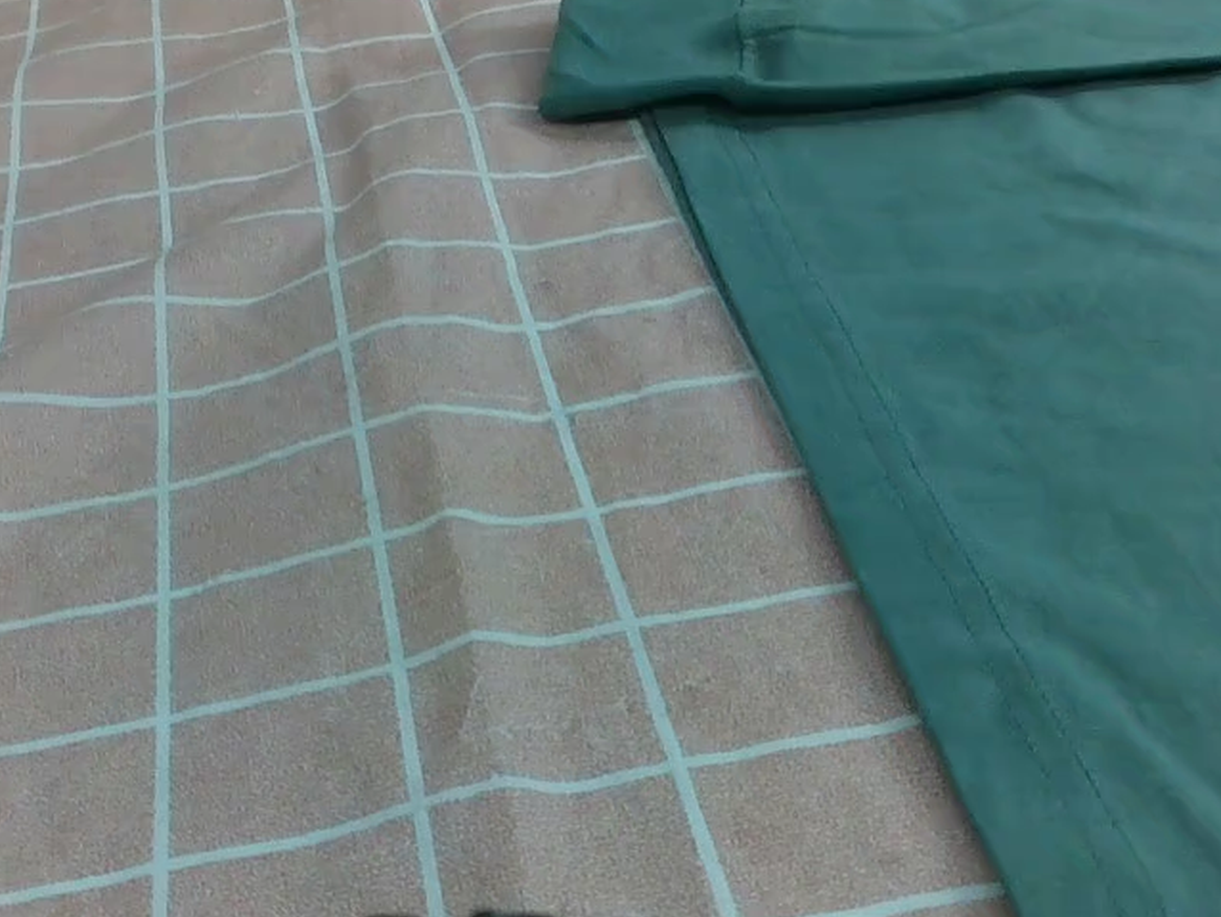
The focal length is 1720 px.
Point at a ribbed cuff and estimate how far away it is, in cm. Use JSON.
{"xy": [645, 50], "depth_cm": 51.1}
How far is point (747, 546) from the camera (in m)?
0.348
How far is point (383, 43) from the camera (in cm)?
57.5
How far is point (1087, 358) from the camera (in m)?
0.377
